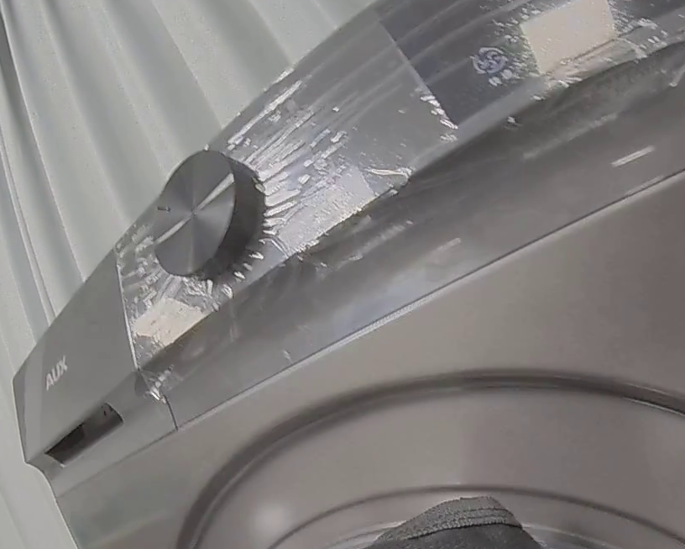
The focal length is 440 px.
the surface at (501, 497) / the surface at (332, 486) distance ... 3.1 in
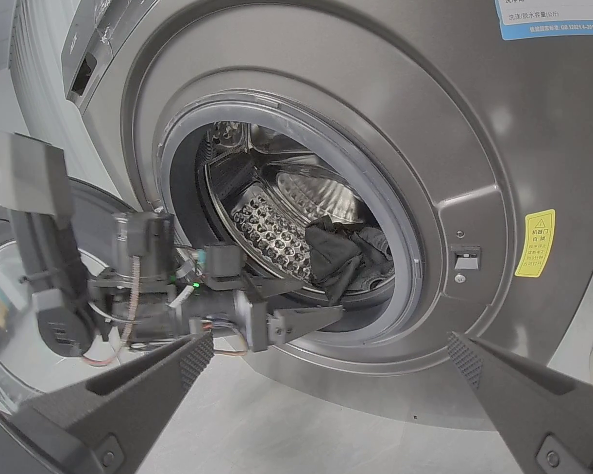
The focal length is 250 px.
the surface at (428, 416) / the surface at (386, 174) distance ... 18.4 in
